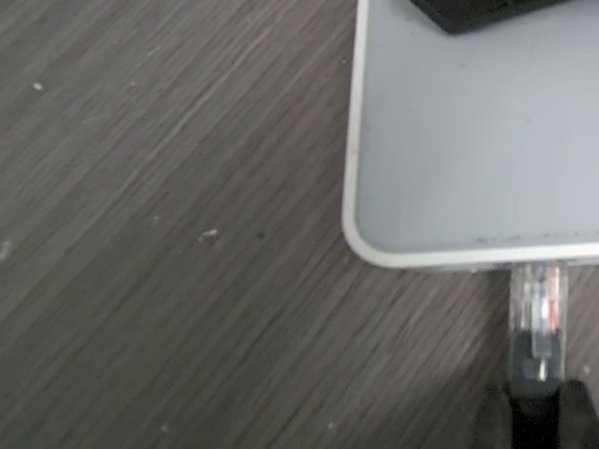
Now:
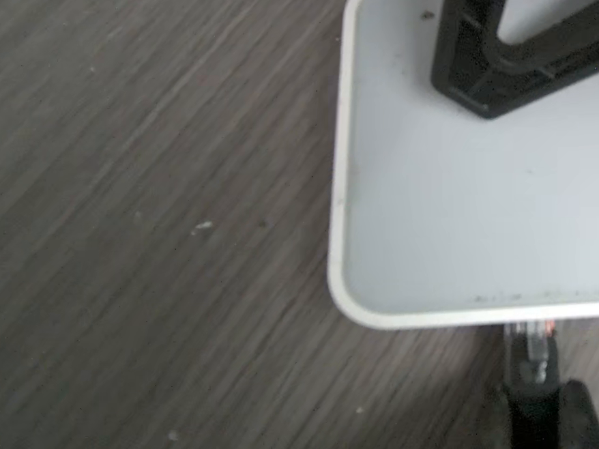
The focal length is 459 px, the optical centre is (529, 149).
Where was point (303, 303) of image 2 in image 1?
[290, 315]
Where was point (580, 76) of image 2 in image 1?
moved
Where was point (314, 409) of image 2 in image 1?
[290, 418]
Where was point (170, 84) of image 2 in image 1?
[195, 100]
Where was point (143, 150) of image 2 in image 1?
[167, 159]
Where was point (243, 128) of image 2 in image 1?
[252, 143]
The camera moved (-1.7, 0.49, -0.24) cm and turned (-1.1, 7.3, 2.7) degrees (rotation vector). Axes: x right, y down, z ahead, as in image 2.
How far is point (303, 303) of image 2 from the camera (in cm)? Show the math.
In image 1: (290, 315)
Lens distortion: small, but non-square pixels can throw off triangulation
Depth by eye ~ 10.3 cm
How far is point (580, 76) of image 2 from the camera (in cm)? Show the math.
In image 1: it moved, so can't triangulate
Depth by eye ~ 8.9 cm
